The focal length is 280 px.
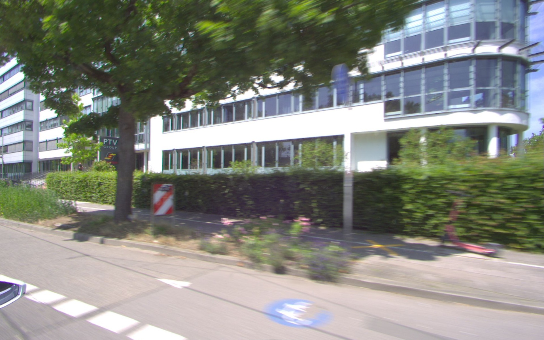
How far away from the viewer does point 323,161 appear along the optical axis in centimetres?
1488

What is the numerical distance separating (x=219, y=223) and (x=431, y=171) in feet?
21.1

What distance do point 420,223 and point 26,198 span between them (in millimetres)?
13828

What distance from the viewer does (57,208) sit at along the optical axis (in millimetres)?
10438

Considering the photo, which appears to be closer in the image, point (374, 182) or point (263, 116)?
point (374, 182)

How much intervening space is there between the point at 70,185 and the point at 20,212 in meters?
9.06

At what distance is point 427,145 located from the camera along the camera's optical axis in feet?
38.1

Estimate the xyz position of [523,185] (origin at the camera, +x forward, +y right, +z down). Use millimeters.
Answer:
(5743, 5190, 205)

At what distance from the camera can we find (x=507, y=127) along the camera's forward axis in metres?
13.8

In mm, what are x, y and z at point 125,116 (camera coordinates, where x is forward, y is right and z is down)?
(8363, -4423, -1702)

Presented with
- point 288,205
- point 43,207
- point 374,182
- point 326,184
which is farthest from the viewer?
point 43,207

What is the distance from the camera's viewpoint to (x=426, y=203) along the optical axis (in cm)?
675

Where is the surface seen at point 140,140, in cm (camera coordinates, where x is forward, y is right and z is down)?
(2776, -1314, -328)

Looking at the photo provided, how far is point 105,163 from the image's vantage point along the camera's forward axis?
83.0ft

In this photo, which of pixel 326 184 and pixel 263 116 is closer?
pixel 326 184

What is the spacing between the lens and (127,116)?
8.38 metres

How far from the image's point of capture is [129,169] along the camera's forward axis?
27.7 feet

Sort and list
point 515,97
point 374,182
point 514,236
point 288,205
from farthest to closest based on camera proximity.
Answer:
point 515,97
point 288,205
point 374,182
point 514,236

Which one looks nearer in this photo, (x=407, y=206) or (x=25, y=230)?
(x=407, y=206)

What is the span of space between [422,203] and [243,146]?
17808 mm

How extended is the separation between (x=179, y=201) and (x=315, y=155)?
23.7 feet

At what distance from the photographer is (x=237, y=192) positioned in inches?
404

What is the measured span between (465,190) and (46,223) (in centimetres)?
1197
